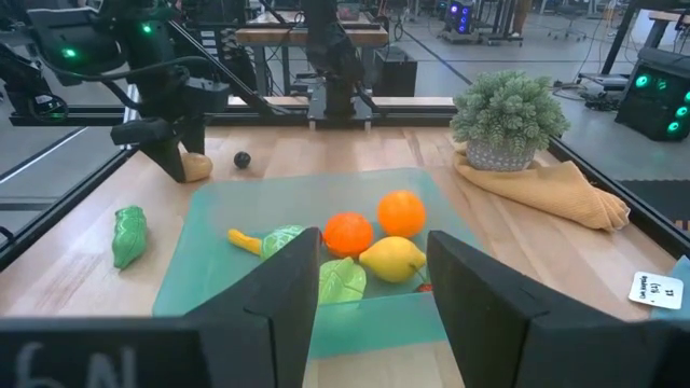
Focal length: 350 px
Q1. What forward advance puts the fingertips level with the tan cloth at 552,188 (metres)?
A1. approx. 0.329 metres

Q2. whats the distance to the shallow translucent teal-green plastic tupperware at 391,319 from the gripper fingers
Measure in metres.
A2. approx. 0.170 metres

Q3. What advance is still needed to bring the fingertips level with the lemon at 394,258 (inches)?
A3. approx. 7.4 inches

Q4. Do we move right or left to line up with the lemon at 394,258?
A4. right

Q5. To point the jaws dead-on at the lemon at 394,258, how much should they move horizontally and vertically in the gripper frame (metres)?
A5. right: 0.036 metres / down: 0.117 metres

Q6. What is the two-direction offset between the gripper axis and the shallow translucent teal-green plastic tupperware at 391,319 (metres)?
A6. right: 0.025 metres / down: 0.125 metres

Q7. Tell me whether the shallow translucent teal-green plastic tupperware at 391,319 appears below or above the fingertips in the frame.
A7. below

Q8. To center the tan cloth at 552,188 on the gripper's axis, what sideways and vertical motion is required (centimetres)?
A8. right: 26.0 centimetres / down: 9.9 centimetres

